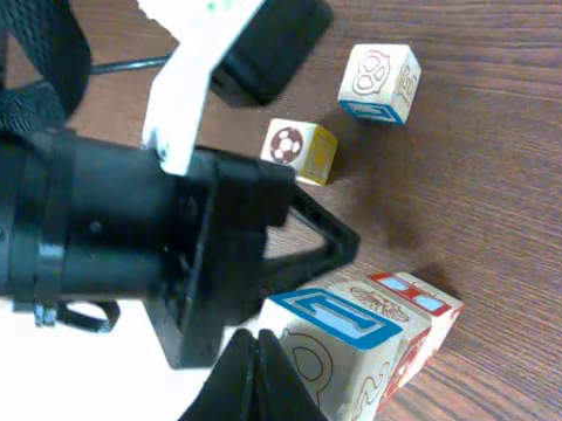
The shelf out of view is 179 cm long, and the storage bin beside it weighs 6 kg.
**Tell me the distance from the camera to point (499, 181). Answer in cm. Digits only.**
18.6

**Distance of the ball cube at (300, 150) from the lens, in cm? Digits only.**
20.9

**Do you think point (351, 386) or point (424, 149) is closer to the camera?**
point (351, 386)

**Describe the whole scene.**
A mostly black gripper with some white parts reaches in from the left over a brown wood-grain surface. Several small cubes with printed pictures and coloured borders are scattered on the surface. A bright white area fills the lower left.

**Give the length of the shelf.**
The shelf is 179 cm long.

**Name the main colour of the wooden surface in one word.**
Brown

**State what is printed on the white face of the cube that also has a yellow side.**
It has a brown soccer ball printed on it.

**Is point (35, 262) farther from the camera than point (533, 138), or is it the other way around?**
point (533, 138)

